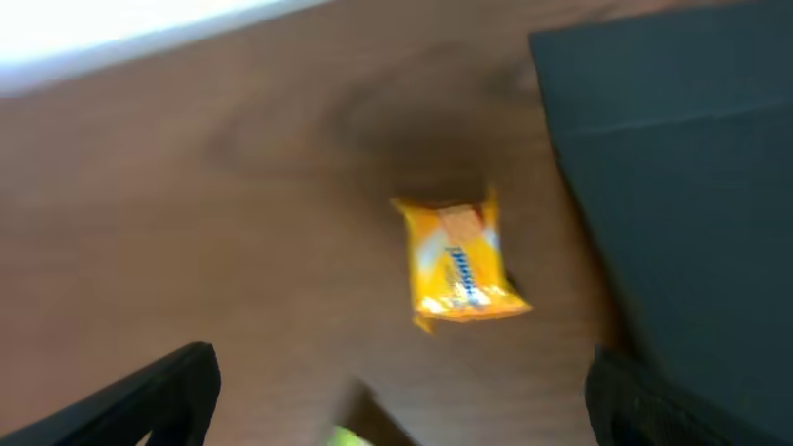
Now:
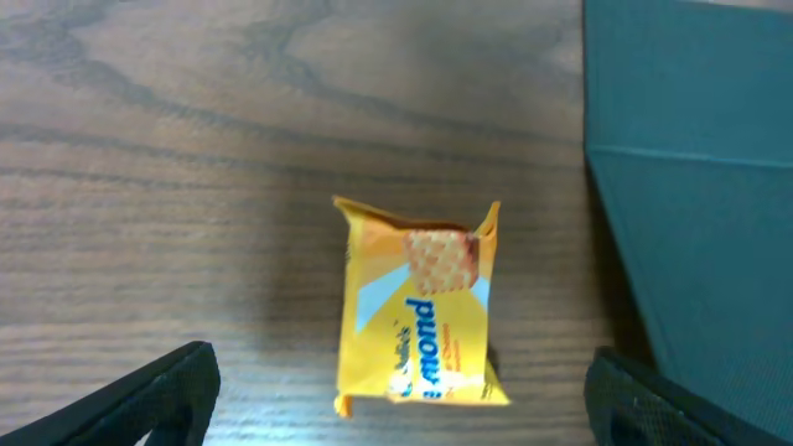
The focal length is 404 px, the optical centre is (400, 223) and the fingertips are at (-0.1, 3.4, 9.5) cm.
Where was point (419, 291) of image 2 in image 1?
[451, 242]
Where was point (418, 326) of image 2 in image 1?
[455, 262]
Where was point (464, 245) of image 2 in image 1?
[473, 212]
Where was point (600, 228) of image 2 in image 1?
[569, 194]
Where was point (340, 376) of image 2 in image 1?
[415, 303]
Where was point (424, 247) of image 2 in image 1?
[450, 217]
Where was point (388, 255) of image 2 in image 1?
[429, 227]
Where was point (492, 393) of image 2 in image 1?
[515, 301]
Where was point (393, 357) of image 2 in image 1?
[445, 283]
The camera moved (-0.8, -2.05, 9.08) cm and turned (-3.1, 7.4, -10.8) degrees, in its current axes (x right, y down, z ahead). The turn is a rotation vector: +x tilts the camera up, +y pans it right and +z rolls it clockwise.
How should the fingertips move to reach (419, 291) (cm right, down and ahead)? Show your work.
Match in image 1: (451, 242)
Lens distortion: small
With the camera's turn undone = (451, 242) rotated by (3.1, -7.4, 10.8) degrees = (396, 224)
Disparity in y = 224 - 291 = -67 px
Pixels from centre = 224 - 223 = 1 px
Depth = (focal length · move down - pixels from centre · move ahead) / disparity = (404 · (-2.05) - 1 · 9.08) / (-67) = (-828.2 - 9.08) / (-67) = -837.28 / (-67) = 12.5 cm
Right of the camera = (x - centre x) · depth / focal length = (419 - 400) · 12.5 / 404 = 0.6 cm
Down from the camera = (y - centre y) · depth / focal length = (291 - 223) · 12.5 / 404 = 2.1 cm
Offset = (right, down, depth) - fingertips = (0.6, 2.1, 12.5) - (-0.1, 3.4, 9.5) = (0.7, -1.3, 3.0) cm
Would closing now pinch that exact spot? no
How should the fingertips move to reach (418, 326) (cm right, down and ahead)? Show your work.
Match in image 1: (455, 262)
Lens distortion: small
With the camera's turn undone = (455, 262) rotated by (3.1, -7.4, 10.8) degrees = (397, 245)
Disparity in y = 245 - 326 = -81 px
Pixels from centre = 245 - 223 = 22 px
Depth = (focal length · move down - pixels from centre · move ahead) / disparity = (404 · (-2.05) - 22 · 9.08) / (-81) = (-828.2 - 199.76) / (-81) = -1027.96 / (-81) = 12.7 cm
Right of the camera = (x - centre x) · depth / focal length = (418 - 400) · 12.7 / 404 = 0.6 cm
Down from the camera = (y - centre y) · depth / focal length = (326 - 223) · 12.7 / 404 = 3.2 cm
Offset = (right, down, depth) - fingertips = (0.6, 3.2, 12.7) - (-0.1, 3.4, 9.5) = (0.7, -0.2, 3.2) cm
Would closing now pinch that exact spot? no
